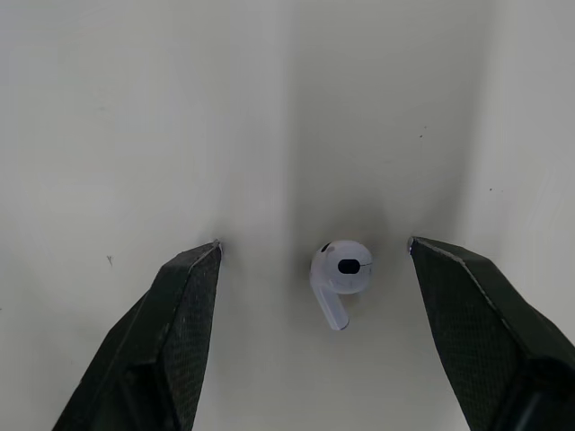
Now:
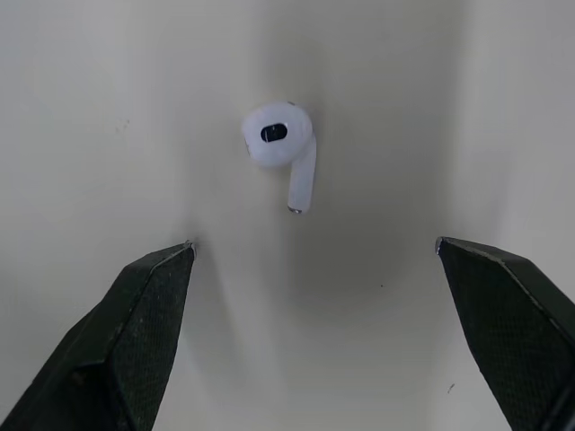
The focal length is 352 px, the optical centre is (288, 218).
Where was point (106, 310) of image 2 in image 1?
on the gripper
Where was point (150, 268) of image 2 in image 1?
on the gripper
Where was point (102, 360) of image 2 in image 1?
on the gripper
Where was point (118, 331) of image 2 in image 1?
on the gripper
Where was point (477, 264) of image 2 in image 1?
on the gripper
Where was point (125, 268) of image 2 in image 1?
on the gripper
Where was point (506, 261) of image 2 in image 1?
on the gripper
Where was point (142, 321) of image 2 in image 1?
on the gripper
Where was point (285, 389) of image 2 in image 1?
out of view
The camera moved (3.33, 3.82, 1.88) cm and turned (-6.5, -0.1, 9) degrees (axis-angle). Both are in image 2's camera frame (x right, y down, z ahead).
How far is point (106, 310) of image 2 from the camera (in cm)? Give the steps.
Match in image 1: it moves with the camera, so can't triangulate
Estimated depth ~ 6.5 cm
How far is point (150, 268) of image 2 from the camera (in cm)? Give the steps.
Match in image 1: it moves with the camera, so can't triangulate
Estimated depth ~ 7.5 cm
